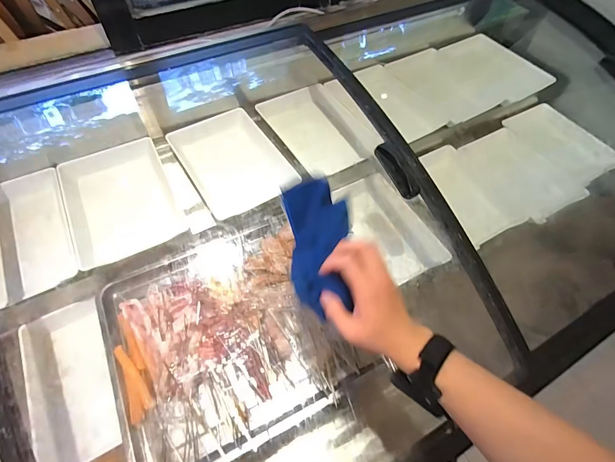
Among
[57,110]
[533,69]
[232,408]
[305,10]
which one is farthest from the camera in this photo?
[533,69]

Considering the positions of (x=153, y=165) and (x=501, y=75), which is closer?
(x=153, y=165)

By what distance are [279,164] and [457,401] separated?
0.580 m

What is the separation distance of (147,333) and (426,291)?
0.496 meters

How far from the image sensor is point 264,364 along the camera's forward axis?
1.999 feet

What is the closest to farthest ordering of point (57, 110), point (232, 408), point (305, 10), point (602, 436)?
point (232, 408)
point (57, 110)
point (305, 10)
point (602, 436)

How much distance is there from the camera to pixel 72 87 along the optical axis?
0.675 meters

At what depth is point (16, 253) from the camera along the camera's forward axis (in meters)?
0.664

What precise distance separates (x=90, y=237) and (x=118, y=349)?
9.12 inches

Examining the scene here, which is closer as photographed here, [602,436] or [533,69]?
[533,69]

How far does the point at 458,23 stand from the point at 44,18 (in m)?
1.313

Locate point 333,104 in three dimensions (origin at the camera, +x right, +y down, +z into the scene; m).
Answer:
(0.069, -0.336, 0.900)

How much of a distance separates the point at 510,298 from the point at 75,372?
216.7 centimetres

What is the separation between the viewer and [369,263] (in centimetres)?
38.6

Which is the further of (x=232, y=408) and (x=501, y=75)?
(x=501, y=75)

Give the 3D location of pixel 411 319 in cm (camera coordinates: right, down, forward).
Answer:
(17.2, 14.6, 55.9)

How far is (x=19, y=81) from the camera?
2.411ft

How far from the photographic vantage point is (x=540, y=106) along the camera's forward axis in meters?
1.063

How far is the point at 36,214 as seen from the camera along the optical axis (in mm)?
688

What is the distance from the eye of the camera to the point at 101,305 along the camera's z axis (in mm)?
648

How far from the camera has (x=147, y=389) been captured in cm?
57.5

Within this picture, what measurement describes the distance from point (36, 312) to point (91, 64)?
0.561m

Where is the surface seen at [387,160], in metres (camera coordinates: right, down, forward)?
(0.146, -0.129, 0.620)
